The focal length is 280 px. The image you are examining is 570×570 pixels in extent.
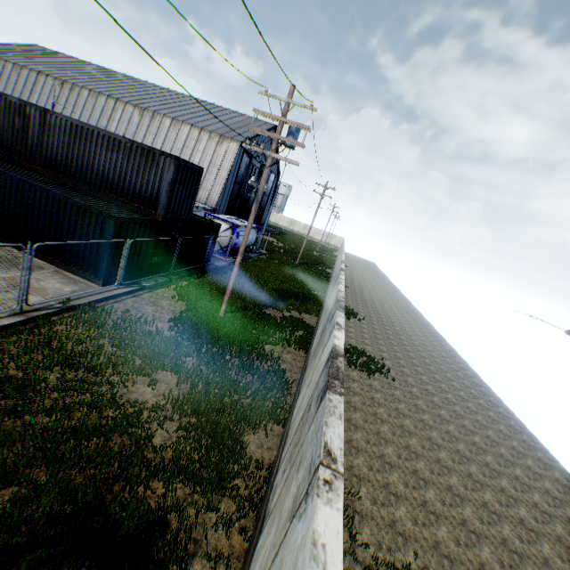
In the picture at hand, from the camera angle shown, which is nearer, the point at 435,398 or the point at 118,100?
the point at 435,398

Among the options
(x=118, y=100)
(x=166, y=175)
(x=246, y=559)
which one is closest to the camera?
(x=246, y=559)

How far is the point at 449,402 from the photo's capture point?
1340cm

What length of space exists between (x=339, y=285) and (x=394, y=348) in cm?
980

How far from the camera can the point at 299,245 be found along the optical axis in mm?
53594

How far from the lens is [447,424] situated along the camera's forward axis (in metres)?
11.4

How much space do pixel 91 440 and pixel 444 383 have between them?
52.4 feet

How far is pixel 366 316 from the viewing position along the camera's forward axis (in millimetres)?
22844

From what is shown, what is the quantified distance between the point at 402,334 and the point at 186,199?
17.5 m

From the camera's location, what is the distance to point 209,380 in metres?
8.87

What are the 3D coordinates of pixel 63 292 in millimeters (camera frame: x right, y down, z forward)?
(-8033, 275, 10344)

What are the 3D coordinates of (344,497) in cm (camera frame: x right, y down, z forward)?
(133, 477, 640)

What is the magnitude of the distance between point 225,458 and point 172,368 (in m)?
3.19

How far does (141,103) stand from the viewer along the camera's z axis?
39.3 meters

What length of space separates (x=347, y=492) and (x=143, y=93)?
183 ft

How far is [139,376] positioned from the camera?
7.95 metres

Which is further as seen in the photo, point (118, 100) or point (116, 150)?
point (118, 100)

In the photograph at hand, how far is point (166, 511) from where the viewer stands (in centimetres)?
495

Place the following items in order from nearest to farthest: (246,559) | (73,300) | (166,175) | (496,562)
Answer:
(246,559) < (496,562) < (73,300) < (166,175)

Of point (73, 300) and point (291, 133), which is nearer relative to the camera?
point (73, 300)

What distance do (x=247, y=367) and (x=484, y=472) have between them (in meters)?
8.56

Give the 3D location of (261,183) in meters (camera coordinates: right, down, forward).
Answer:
(-0.95, -4.07, 11.48)

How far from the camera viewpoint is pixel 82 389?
6820 mm
